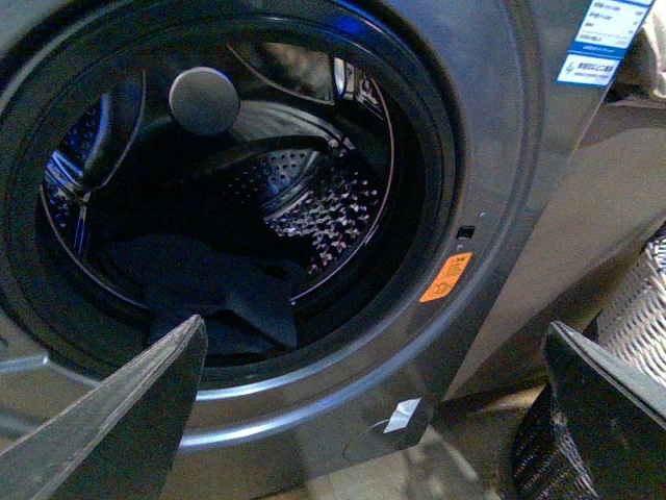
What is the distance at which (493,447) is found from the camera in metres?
0.739

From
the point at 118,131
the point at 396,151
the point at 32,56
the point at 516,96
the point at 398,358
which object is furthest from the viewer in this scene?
the point at 118,131

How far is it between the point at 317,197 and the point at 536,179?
0.479 m

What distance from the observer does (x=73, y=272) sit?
1.144ft

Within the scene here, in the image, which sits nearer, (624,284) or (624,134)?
(624,134)

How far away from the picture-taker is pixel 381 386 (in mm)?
514

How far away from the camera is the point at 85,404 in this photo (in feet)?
0.225

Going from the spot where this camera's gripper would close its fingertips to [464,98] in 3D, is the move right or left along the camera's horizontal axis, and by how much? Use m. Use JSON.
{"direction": "right", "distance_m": 0.089}

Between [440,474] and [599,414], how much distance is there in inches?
27.50

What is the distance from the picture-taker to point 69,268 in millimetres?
342

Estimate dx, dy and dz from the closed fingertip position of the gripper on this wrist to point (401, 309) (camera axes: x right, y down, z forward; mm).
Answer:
(63, 39, 344)

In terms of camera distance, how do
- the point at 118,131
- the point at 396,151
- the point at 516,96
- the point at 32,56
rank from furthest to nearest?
the point at 118,131 > the point at 396,151 > the point at 516,96 > the point at 32,56

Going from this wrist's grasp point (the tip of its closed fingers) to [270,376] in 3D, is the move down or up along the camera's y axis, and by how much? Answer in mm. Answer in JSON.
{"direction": "down", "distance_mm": 111}

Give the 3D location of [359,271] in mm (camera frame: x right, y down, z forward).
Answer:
(31, 18, 475)

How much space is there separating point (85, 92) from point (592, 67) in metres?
0.353

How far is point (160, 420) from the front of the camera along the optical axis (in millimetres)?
79

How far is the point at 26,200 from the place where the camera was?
25.3 cm

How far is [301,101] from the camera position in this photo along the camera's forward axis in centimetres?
74.0

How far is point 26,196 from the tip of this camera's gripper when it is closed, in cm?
25.3

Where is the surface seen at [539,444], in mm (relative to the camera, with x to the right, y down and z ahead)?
(323, 294, 643)

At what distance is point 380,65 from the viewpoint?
28.4cm

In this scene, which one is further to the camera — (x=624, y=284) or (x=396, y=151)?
(x=624, y=284)

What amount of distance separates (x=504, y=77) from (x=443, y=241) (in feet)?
0.501

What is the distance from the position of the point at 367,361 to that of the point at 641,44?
1.275 ft

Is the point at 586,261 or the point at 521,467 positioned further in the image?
the point at 521,467

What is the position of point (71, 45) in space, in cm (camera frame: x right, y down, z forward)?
(-13.6, -10.9, 21.3)

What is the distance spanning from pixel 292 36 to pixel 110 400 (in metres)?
0.241
